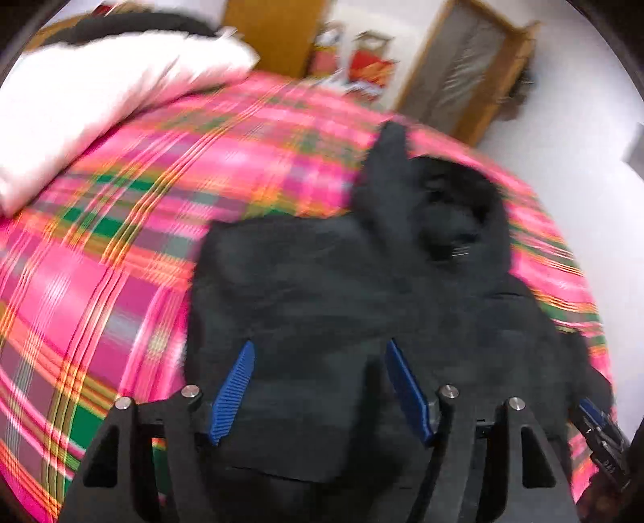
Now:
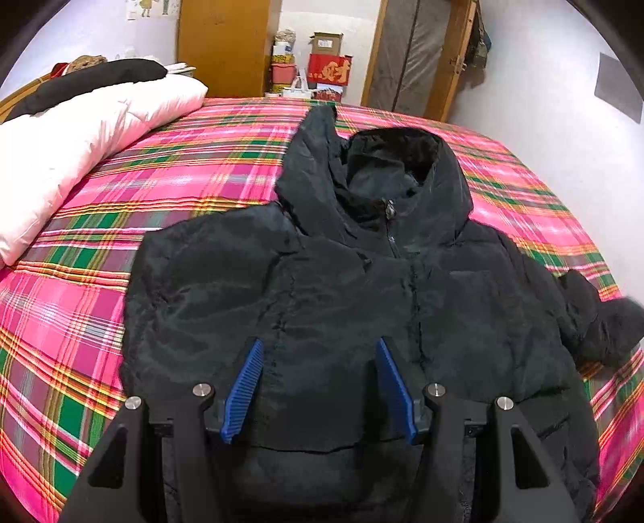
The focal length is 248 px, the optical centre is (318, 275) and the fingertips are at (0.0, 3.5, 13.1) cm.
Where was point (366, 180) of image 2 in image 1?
[436, 214]
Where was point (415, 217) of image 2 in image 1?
[473, 263]
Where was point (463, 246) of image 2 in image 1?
[504, 298]
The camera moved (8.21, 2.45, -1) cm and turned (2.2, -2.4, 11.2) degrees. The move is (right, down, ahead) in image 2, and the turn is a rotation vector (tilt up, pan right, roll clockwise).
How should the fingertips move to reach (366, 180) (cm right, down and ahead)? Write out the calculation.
In image 1: (436, 214)
Lens distortion: too large to triangulate
Depth by eye ≈ 29.1 cm
Right of the camera ≈ 6.0 cm
Down from the camera ≈ -12.0 cm
From the fingertips = (right, down, depth) - fingertips = (6.0, -12.0, 29.1) - (0.0, 3.5, 13.1) = (6.0, -15.5, 16.0) cm
Between the fingers? no
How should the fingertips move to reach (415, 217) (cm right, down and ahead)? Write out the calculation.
In image 1: (473, 263)
Lens distortion: too large to triangulate
Depth by eye ≈ 25.6 cm
Right of the camera ≈ 10.8 cm
Down from the camera ≈ -6.5 cm
From the fingertips = (right, down, depth) - fingertips = (10.8, -6.5, 25.6) - (0.0, 3.5, 13.1) = (10.8, -10.0, 12.5) cm
Between the fingers? no
